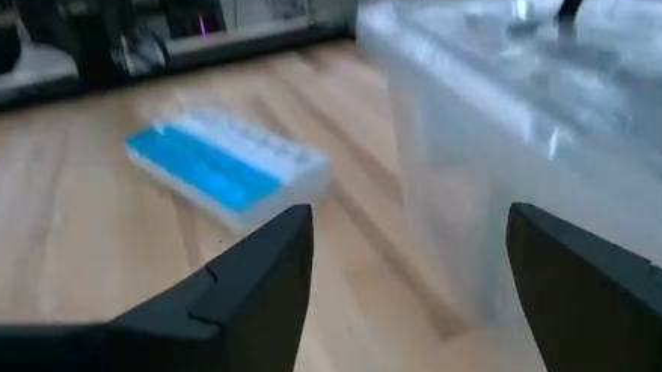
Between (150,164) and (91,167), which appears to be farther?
(91,167)

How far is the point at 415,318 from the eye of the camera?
11.31 inches

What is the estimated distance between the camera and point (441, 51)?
0.217 m

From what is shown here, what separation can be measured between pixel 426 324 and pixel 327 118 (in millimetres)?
292

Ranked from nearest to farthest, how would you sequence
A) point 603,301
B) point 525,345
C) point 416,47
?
point 603,301 → point 416,47 → point 525,345

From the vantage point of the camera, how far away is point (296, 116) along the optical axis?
1.764 feet

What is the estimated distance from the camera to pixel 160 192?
43.4cm

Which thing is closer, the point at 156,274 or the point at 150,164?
the point at 156,274

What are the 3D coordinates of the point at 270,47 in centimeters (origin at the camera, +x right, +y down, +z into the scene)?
(-9.2, -21.4, 75.0)

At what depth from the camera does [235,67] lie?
0.693m

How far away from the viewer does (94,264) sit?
0.363 m

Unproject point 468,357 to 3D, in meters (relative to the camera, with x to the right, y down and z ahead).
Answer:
(0.073, 0.090, 0.261)

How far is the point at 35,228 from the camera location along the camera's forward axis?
0.408m

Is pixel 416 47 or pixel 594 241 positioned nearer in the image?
pixel 594 241

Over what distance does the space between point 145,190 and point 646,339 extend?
1.403 feet

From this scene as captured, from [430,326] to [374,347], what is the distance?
3.4 cm

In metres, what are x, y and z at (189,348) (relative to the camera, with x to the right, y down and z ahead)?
(-0.014, 0.016, 0.051)

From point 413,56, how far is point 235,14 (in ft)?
11.282

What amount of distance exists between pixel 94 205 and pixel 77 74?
329mm

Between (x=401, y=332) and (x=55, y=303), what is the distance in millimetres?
224

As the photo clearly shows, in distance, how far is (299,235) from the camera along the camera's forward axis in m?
0.090

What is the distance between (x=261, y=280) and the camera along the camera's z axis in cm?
7.2

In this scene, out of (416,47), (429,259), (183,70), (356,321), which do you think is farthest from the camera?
(183,70)
